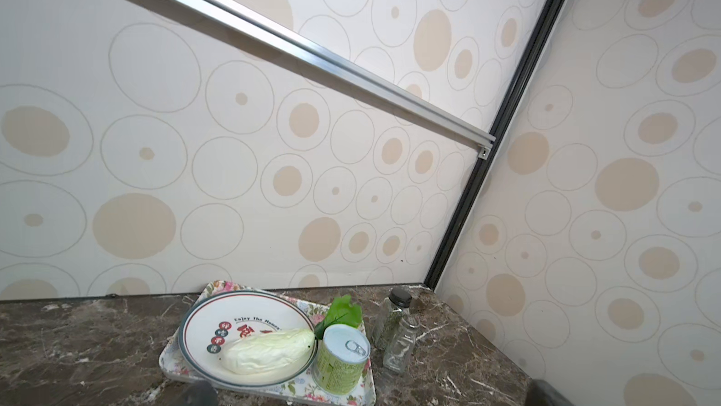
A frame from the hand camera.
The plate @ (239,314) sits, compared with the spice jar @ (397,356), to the left in the photo.
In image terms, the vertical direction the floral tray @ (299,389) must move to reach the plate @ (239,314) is up.
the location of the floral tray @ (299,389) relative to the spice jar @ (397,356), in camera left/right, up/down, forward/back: 6 inches left, 0 inches down and 4 inches back
